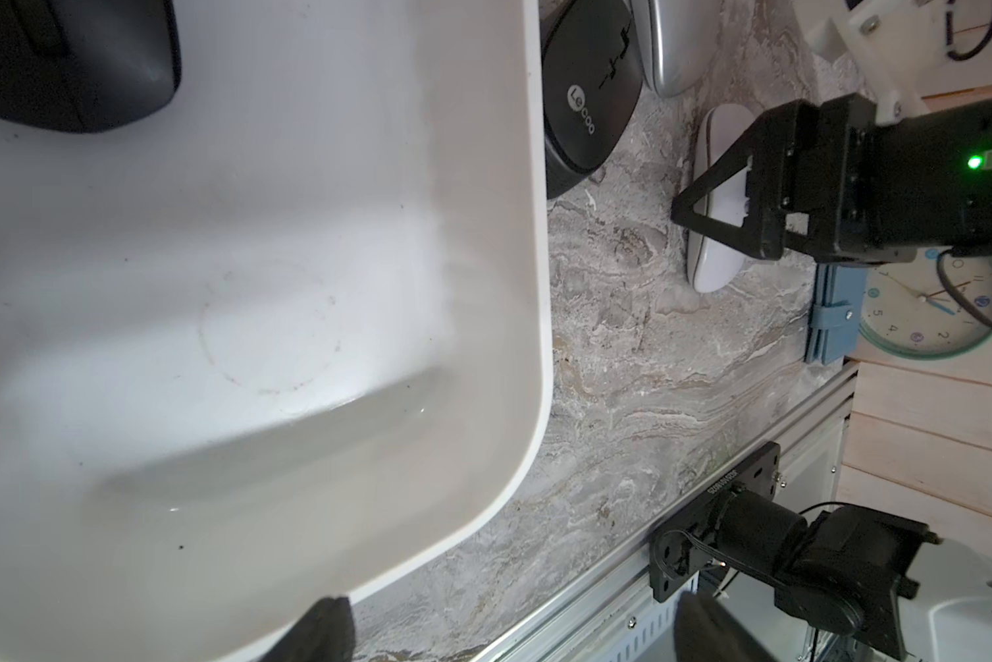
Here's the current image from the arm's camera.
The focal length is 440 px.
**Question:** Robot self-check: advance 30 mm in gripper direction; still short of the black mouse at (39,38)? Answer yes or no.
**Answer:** yes

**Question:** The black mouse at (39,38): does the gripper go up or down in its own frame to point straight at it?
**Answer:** up

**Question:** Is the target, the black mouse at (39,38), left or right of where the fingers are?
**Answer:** left

